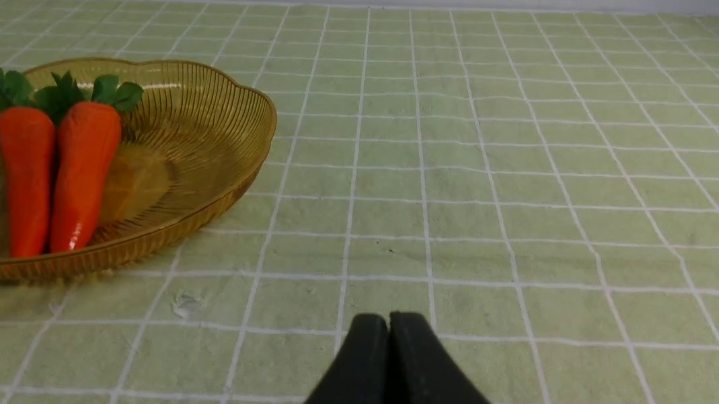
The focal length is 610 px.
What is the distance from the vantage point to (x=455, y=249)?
1.192ft

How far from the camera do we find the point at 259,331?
1.007 ft

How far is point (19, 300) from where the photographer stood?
32.2cm

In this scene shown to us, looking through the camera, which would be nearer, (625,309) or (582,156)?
(625,309)

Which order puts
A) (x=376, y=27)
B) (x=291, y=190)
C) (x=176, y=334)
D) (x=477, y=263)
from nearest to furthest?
(x=176, y=334)
(x=477, y=263)
(x=291, y=190)
(x=376, y=27)

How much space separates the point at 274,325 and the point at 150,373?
0.202 feet

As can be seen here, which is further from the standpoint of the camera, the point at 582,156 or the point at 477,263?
the point at 582,156

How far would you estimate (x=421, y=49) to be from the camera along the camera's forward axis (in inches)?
24.93

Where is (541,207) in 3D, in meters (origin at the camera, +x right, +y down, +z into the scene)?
(0.120, 0.004, 0.401)

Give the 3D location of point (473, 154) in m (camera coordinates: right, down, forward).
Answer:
(0.086, -0.036, 0.458)

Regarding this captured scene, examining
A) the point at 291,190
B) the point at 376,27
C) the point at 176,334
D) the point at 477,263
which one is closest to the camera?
the point at 176,334

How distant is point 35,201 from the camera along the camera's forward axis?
13.67 inches

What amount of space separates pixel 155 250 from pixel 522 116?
32.1 cm

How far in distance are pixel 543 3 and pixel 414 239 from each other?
498 mm

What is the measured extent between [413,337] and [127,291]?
0.264 meters

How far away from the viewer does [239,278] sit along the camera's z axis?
33.9 cm

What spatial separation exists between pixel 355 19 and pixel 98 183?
0.420 meters

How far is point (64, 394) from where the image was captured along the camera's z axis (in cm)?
27.5

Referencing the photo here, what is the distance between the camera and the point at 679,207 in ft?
1.327

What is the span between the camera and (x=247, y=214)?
0.389 meters

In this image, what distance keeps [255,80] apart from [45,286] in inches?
11.31

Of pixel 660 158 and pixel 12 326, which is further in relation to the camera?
pixel 660 158

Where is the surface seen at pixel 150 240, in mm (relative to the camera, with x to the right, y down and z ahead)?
(-109, 20, 320)
